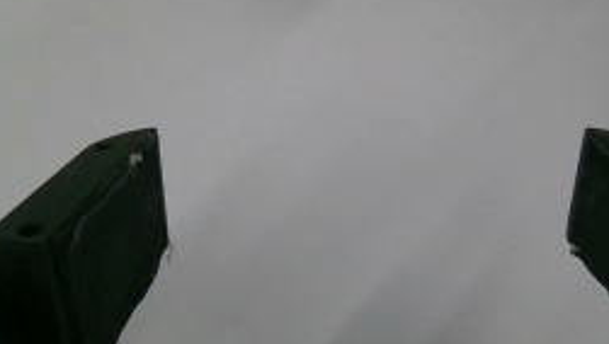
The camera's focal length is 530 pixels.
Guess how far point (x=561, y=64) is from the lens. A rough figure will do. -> Around 20 centimeters.
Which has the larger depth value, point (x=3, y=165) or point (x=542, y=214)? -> Point (x=3, y=165).
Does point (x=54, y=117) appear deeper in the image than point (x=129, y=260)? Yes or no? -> Yes.
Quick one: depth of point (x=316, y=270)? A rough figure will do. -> Around 16 centimeters.
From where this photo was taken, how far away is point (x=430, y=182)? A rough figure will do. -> Around 17 centimeters.
